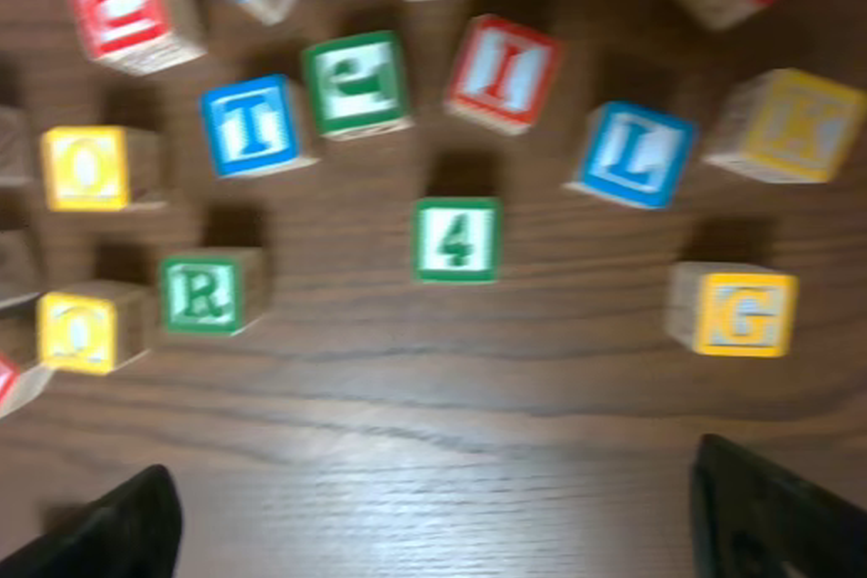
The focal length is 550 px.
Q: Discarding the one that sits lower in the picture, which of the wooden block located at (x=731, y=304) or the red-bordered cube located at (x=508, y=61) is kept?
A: The red-bordered cube
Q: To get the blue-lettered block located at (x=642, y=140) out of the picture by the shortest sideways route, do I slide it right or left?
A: Right
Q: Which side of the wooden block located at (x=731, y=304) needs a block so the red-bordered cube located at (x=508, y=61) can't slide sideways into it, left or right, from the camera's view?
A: Left
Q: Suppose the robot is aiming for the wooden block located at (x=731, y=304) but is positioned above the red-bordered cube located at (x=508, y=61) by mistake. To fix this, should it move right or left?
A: Right
